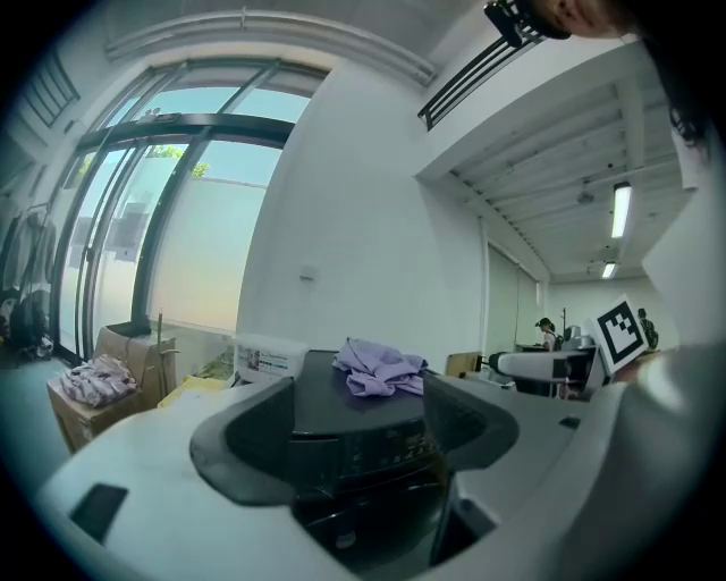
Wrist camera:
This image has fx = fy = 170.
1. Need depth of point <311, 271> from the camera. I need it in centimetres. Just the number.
104.6
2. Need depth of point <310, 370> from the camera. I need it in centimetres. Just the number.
46.0
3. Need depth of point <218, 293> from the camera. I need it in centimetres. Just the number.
108.6
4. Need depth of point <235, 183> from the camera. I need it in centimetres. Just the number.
115.1
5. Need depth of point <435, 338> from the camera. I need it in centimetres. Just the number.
142.1
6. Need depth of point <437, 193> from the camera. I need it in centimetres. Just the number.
157.2
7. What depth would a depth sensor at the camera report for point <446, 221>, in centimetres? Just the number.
159.0
